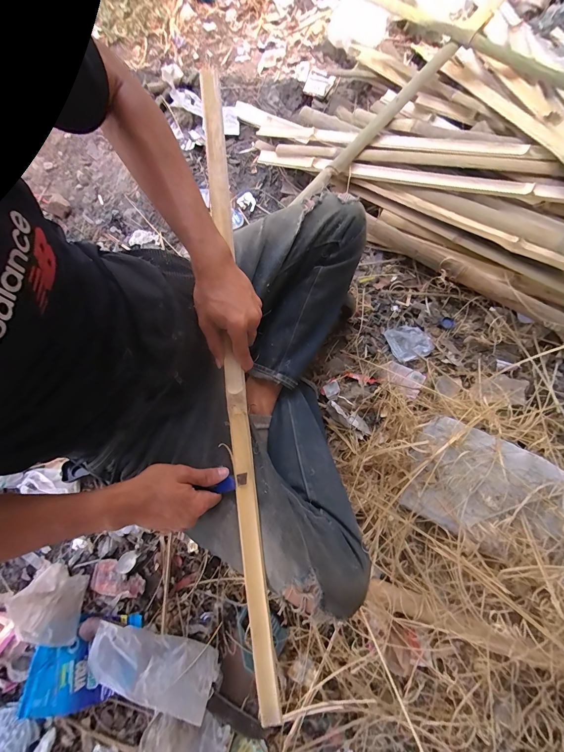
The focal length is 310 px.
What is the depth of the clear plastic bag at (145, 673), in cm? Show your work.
Opposite edges: (90, 646), (211, 689)
True size ~ 25.1 cm
Apparent size = sqrt((211 - 90)**2 + (689 - 646)**2) = 128 px
Depth = focal length * true size / apparent size = 310 * 25.1 / 128 = 60.8 cm
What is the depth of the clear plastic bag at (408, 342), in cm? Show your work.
Opposite edges: (390, 349), (430, 337)
True size ~ 9.9 cm
Apparent size = sqrt((430 - 390)**2 + (349 - 337)**2) = 42 px
Depth = focal length * true size / apparent size = 310 * 9.9 / 42 = 73.1 cm
